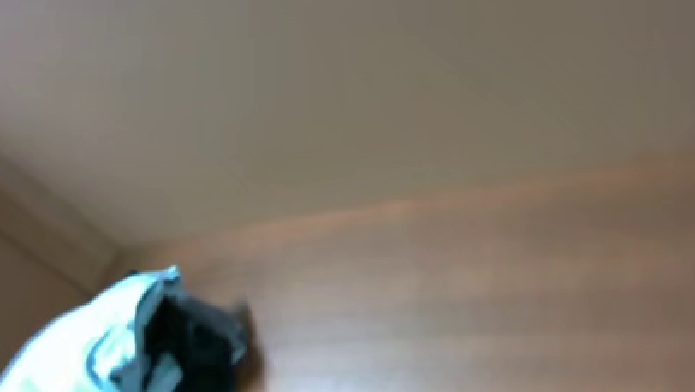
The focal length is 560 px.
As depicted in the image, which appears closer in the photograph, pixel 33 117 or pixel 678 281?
pixel 678 281

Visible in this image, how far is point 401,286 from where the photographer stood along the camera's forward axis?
69.9 cm

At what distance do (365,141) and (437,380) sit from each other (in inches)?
12.65

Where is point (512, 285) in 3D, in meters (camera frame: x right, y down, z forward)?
(0.189, 0.102, 0.614)

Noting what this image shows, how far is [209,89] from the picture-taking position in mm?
744

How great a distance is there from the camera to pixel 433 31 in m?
0.579

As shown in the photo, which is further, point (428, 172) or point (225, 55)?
point (428, 172)

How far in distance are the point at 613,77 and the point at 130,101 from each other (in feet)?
2.038

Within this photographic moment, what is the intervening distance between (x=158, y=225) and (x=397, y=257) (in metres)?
0.531

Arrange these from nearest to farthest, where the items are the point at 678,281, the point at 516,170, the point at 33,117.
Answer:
the point at 678,281 < the point at 516,170 < the point at 33,117

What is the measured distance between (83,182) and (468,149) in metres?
0.684

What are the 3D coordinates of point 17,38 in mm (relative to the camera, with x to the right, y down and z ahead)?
(-417, -200, 768)

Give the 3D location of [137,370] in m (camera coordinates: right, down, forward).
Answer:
(-0.242, 0.204, 0.661)

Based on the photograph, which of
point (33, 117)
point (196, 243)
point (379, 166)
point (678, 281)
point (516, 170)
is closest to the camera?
point (678, 281)

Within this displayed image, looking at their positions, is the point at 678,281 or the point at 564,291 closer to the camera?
the point at 678,281

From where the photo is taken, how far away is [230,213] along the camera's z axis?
3.177 ft

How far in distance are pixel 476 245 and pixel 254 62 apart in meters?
0.348

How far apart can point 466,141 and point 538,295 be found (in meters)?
0.213

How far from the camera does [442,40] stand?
585 mm

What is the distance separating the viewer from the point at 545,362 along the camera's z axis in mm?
533

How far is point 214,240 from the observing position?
3.242 feet

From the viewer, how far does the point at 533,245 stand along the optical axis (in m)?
0.634

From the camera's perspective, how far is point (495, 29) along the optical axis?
1.825 ft
